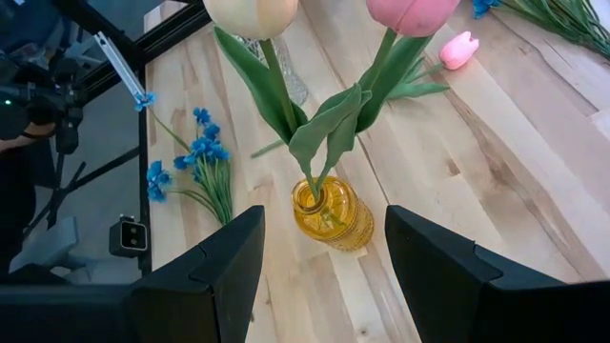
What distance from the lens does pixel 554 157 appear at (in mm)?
314

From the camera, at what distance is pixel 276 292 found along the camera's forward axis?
0.38 m

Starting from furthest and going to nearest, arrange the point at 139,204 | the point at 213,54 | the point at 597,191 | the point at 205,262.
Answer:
the point at 213,54 > the point at 139,204 > the point at 597,191 > the point at 205,262

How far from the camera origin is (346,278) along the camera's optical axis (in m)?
0.35

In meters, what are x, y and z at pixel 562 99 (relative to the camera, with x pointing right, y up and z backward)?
(0.281, 0.075, -0.330)

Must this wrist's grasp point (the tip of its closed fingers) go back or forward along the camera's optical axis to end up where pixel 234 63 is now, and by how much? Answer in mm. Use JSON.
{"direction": "forward", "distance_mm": 31}

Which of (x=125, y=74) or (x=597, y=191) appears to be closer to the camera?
(x=597, y=191)

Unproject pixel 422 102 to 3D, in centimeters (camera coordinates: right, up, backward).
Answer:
(15.4, 8.5, -39.4)

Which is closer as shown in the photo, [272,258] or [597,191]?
[597,191]

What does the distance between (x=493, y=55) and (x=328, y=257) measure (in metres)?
0.32

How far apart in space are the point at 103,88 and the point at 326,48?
55.7 centimetres

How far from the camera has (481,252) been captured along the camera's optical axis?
0.07m

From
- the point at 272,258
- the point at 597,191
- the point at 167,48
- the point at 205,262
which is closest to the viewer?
the point at 205,262

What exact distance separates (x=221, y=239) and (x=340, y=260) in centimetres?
30.6

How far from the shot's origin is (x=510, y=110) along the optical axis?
0.35m

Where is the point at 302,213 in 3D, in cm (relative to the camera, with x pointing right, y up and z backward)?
(0.0, -4.0, -28.0)

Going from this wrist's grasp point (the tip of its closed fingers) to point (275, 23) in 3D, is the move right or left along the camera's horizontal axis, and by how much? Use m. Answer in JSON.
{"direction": "left", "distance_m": 0.019}

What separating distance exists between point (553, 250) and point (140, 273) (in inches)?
20.68

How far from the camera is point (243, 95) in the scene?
0.53 meters

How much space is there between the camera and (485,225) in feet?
1.04

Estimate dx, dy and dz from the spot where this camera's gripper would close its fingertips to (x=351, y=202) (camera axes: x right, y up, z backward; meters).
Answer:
(0.035, -0.013, -0.182)

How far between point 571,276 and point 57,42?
10.026 feet

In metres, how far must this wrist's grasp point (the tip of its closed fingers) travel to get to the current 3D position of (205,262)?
0.05

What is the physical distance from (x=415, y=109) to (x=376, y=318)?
0.25 meters

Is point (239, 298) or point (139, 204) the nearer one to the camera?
point (239, 298)

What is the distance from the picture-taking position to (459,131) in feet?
1.19

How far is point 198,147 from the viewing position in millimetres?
457
